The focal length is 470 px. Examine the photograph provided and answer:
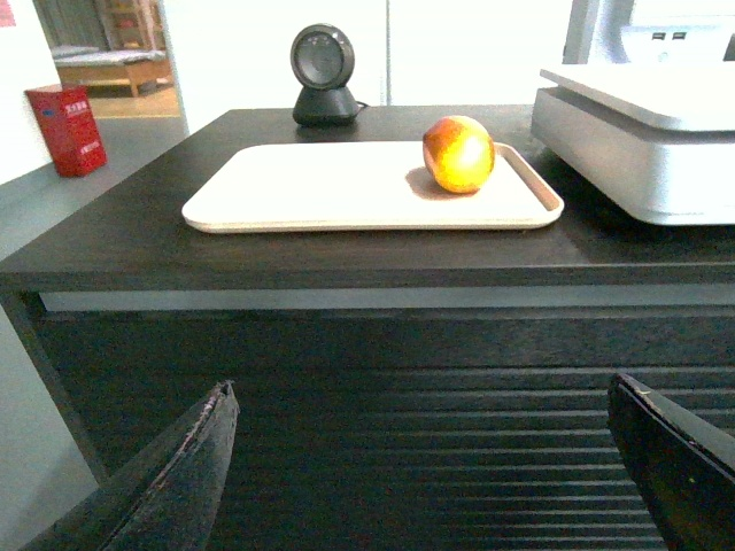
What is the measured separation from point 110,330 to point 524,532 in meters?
0.40

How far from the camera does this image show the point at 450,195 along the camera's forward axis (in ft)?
1.35

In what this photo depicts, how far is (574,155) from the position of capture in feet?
1.37

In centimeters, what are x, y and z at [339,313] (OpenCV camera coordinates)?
(-2.7, 1.9, 32.2)

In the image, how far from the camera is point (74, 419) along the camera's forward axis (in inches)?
14.75

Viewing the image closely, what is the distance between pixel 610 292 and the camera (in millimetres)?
317

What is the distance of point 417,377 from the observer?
1.125 ft

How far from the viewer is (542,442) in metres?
0.38

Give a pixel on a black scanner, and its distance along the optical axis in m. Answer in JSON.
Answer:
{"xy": [323, 75], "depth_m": 0.656}

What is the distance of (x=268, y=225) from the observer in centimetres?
35.7

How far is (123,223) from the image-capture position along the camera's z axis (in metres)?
0.39

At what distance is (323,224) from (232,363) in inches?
4.86

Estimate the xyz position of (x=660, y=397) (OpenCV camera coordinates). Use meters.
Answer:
(0.053, 0.021, 0.087)

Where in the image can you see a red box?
(68,130)

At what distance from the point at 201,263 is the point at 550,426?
292mm

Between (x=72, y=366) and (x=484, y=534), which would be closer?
(x=72, y=366)

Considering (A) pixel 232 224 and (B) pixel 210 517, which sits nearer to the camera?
(B) pixel 210 517

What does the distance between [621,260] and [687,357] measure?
0.309 ft

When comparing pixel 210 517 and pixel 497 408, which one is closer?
pixel 210 517
